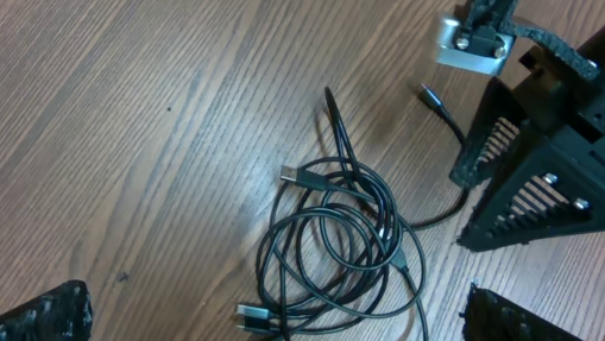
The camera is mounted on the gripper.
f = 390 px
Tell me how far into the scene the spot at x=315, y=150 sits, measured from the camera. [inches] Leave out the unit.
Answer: 14.6
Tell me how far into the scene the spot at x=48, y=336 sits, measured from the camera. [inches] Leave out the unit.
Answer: 3.0
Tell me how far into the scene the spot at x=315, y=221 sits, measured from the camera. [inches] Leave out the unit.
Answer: 14.3
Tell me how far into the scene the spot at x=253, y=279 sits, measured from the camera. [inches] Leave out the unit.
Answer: 13.8
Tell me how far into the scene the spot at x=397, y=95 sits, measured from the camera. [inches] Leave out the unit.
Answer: 15.3
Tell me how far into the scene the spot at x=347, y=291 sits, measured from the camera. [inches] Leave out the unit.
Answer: 14.3
